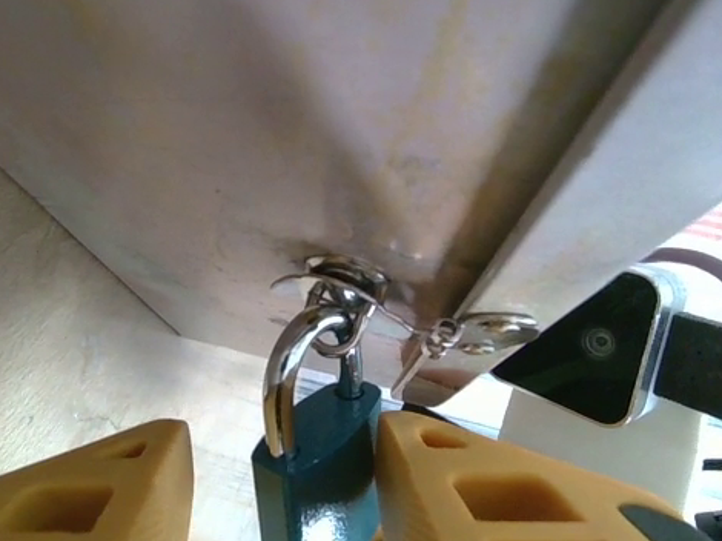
What planar nudge makes the fingers point straight at the spare key at pixel (489,331)? [meters]
right: 0.031 and up: 0.019
how far left or right do the fingers have to go to be in line with the padlock at pixel (320,503)
[meters]
right: 0.006
According to the camera on the gripper, do we move up or down to point at the silver shackle at pixel (283,380)?
up
